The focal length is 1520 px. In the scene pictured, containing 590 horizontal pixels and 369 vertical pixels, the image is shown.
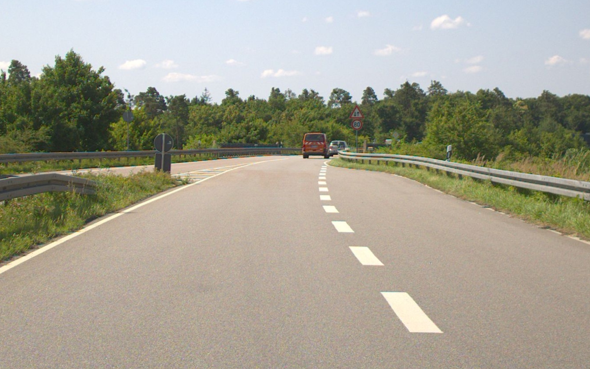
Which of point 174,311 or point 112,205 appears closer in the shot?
point 174,311

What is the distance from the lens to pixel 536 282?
1593cm

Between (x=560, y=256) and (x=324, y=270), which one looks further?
(x=560, y=256)

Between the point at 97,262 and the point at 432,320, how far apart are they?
6.16 meters

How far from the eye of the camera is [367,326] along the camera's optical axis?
12.1 meters

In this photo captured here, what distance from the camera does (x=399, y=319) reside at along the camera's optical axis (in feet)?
41.7

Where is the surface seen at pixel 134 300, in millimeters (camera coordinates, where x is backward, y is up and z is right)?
(-13798, -1049, -1464)

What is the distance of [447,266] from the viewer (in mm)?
17750

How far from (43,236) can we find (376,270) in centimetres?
540

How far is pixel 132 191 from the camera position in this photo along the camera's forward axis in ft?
108

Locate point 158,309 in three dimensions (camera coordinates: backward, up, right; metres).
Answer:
(-12.97, -1.06, -1.17)

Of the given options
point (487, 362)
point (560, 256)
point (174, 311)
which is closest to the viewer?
point (487, 362)

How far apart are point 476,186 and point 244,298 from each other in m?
26.4

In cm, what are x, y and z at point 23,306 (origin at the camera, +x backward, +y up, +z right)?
(-1320, -105, -237)

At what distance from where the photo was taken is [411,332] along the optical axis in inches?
463

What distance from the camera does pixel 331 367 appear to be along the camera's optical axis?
9938mm

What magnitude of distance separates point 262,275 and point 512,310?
11.5ft

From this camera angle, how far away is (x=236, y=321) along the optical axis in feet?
40.5

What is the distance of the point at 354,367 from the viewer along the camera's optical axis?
9.91 m

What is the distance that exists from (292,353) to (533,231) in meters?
14.7

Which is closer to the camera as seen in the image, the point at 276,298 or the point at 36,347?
the point at 36,347

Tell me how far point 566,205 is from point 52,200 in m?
9.27

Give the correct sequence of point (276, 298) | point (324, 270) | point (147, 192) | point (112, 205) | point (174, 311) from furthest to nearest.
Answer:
point (147, 192) > point (112, 205) > point (324, 270) > point (276, 298) > point (174, 311)
